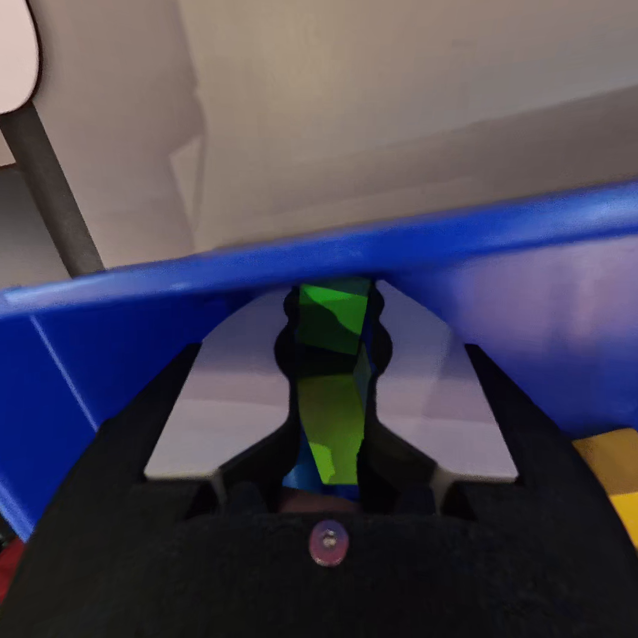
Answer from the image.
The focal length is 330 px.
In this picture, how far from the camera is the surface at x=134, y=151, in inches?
Depth: 5.9 inches.

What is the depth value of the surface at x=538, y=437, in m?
0.067 metres or so.

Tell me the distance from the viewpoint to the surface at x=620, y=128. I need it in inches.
Depth: 4.1 inches.

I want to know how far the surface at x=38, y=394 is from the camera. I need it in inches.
Roughly 3.8 inches.

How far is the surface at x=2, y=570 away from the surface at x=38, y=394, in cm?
Approximately 232.7 centimetres.

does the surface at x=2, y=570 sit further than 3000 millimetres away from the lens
No.

